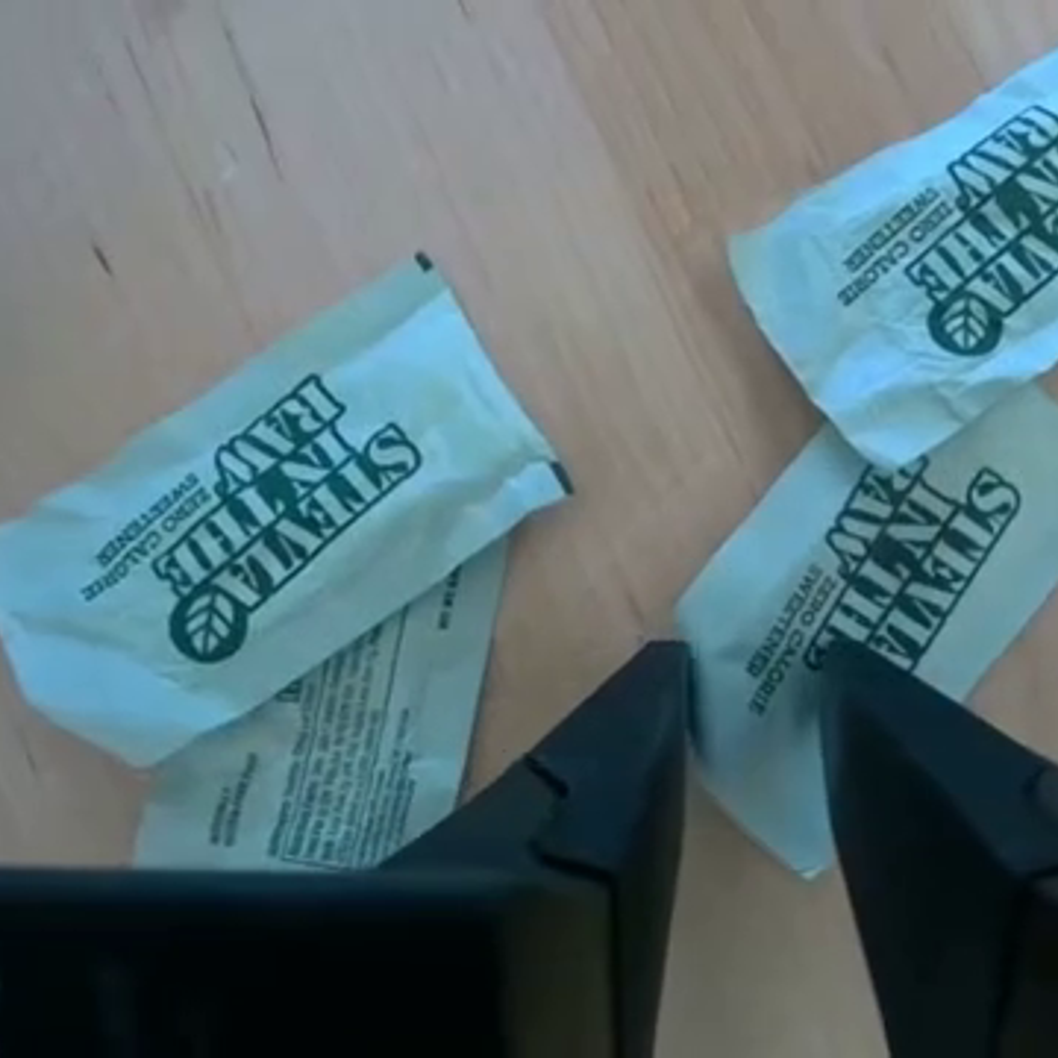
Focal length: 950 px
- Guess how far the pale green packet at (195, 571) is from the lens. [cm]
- Its depth is about 9.8 cm.
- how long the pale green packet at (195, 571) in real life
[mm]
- I'd guess 58 mm.
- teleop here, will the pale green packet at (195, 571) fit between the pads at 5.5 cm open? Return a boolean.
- True
